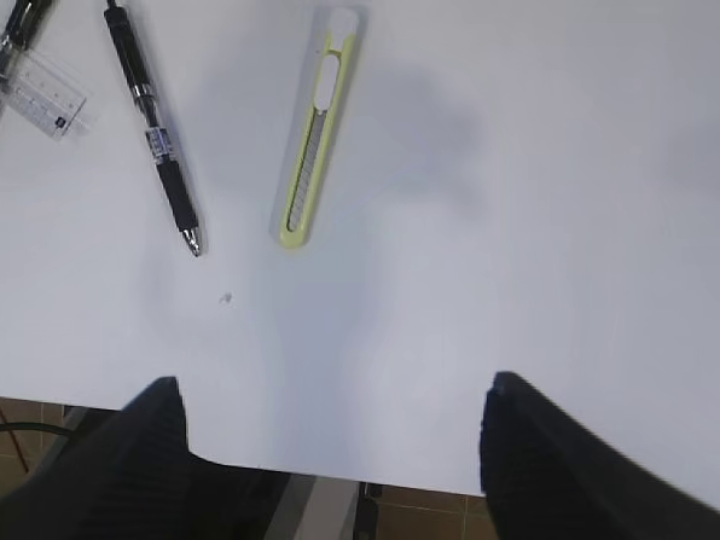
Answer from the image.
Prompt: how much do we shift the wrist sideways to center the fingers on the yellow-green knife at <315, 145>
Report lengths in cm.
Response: left by 0.4 centimeters

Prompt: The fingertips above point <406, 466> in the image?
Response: yes

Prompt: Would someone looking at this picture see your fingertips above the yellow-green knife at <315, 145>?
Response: no

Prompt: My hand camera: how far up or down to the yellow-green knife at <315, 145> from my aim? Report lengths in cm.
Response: up by 0.2 centimeters

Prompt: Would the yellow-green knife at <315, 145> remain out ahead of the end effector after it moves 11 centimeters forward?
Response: yes

